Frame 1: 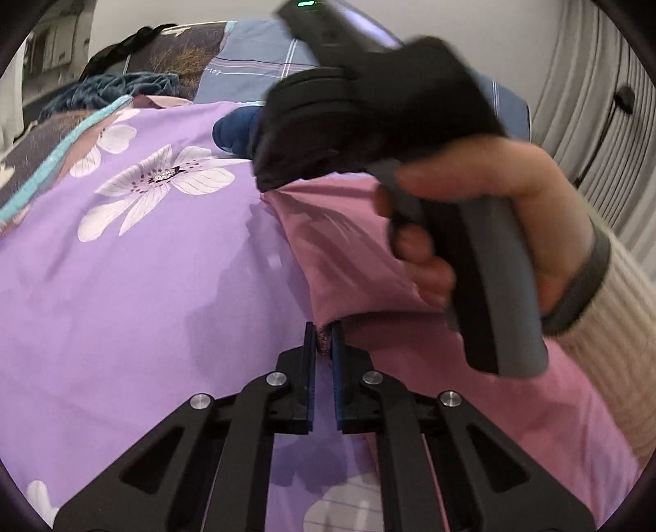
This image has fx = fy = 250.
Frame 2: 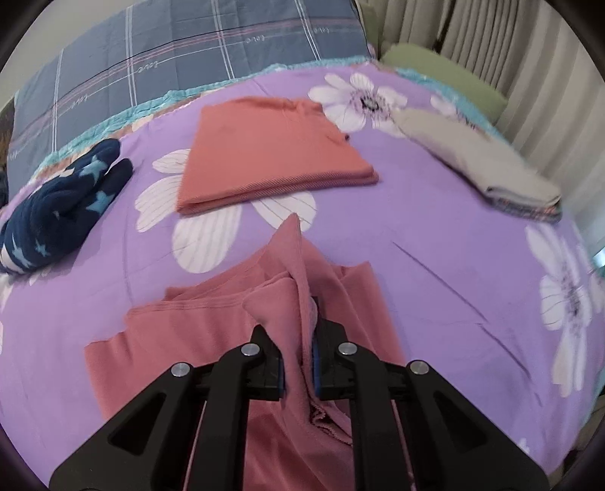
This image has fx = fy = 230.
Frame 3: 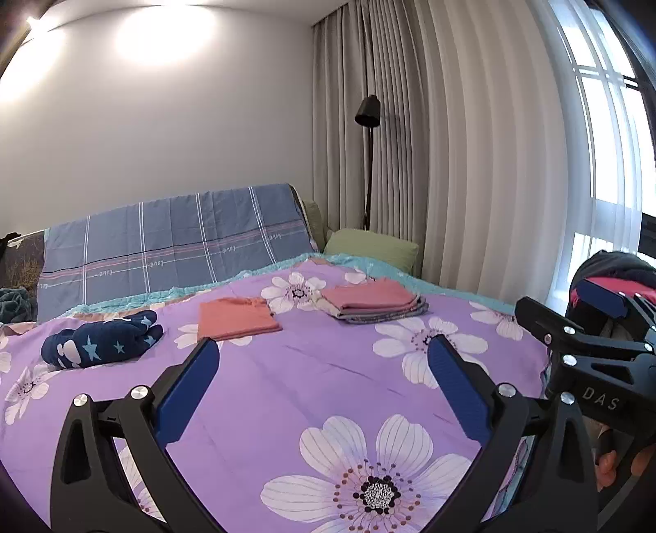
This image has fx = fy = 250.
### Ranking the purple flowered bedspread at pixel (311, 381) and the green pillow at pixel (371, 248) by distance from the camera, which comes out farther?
the green pillow

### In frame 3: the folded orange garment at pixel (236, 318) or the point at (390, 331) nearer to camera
the point at (390, 331)

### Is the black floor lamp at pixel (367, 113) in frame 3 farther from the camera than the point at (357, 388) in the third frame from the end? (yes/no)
yes

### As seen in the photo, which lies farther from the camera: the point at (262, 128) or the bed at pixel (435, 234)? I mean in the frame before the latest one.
the point at (262, 128)

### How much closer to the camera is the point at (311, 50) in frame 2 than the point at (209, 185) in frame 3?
71.0 cm

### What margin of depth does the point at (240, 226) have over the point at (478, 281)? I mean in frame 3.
22.0 cm

